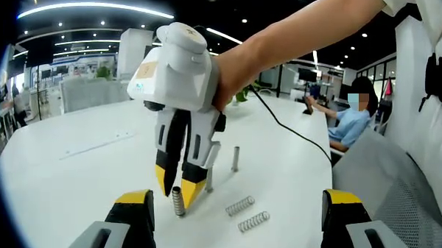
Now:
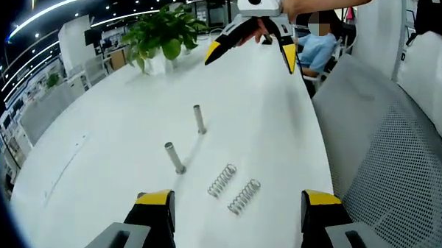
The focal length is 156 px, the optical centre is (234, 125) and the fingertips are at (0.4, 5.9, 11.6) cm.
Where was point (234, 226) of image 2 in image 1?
[240, 241]
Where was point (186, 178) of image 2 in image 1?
[211, 196]
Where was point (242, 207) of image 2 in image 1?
[249, 229]
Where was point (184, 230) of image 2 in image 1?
[195, 236]
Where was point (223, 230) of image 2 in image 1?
[230, 242]
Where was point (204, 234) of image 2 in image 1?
[212, 242]
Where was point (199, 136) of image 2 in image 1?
[231, 172]
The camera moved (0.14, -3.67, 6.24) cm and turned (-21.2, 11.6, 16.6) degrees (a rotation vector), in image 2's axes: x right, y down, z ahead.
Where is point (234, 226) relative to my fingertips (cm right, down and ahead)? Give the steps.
Match in image 1: (240, 241)
Lens distortion: too large to triangulate
Depth ≈ 16.1 cm
Right of the camera ≈ 0.0 cm
Down from the camera ≈ 12.3 cm
From the fingertips = (right, down, depth) - fingertips = (0.0, 12.3, 16.1) - (0.4, 5.9, 11.6) = (-0.4, 6.4, 4.5) cm
Is that point where the fingertips would close? no
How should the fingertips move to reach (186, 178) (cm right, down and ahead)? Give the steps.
Match in image 1: (211, 196)
Lens distortion: too large to triangulate
Depth ≈ 21.8 cm
Right of the camera ≈ -7.2 cm
Down from the camera ≈ 8.0 cm
From the fingertips = (right, down, depth) - fingertips = (-7.2, 8.0, 21.8) - (0.4, 5.9, 11.6) = (-7.6, 2.1, 10.2) cm
Is that point where the fingertips would close? no
